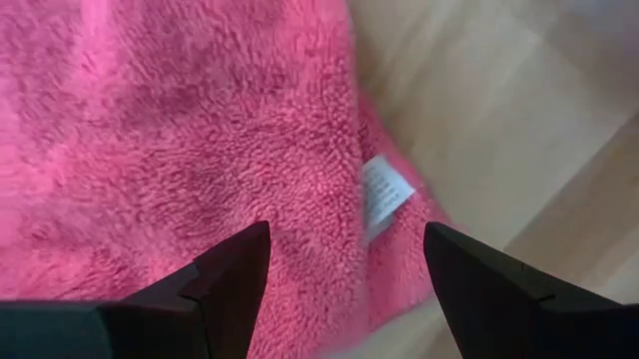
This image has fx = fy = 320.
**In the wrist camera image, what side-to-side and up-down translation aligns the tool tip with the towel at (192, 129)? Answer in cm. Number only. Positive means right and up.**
[-5.0, +3.7]

